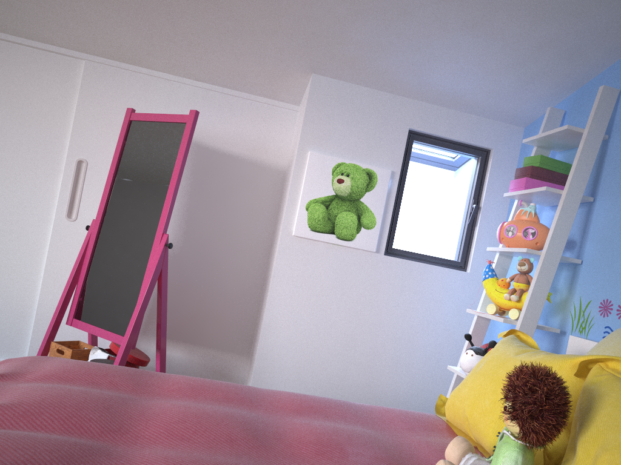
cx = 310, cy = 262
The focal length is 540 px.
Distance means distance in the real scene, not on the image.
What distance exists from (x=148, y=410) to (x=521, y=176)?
1960mm

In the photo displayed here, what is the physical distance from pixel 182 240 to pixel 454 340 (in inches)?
63.6

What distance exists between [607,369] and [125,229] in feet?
6.95

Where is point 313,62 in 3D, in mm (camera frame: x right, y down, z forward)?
(17, -990, 2662)

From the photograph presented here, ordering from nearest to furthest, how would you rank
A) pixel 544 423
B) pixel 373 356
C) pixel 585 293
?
pixel 544 423 < pixel 585 293 < pixel 373 356

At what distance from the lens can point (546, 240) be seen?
2236 millimetres

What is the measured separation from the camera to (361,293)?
9.33 ft

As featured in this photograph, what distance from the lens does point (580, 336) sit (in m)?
2.20

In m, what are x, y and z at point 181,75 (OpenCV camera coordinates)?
(-0.71, -1.03, 2.98)

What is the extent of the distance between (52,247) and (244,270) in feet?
3.43

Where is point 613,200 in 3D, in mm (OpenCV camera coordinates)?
(1223, -250, 2168)

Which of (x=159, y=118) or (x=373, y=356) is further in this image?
(x=373, y=356)

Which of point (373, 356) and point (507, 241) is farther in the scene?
point (373, 356)

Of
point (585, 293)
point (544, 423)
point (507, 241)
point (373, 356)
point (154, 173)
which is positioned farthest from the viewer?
point (373, 356)

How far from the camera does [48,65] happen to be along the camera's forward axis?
2906 mm

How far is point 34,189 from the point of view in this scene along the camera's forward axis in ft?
9.58

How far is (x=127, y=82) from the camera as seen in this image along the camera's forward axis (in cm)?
296

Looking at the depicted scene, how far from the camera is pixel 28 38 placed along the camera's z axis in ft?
9.33

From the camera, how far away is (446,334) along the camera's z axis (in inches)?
115

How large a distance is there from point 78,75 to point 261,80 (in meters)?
1.01

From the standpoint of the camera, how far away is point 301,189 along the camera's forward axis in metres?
2.76

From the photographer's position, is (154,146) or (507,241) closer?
(507,241)

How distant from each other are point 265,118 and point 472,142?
116cm
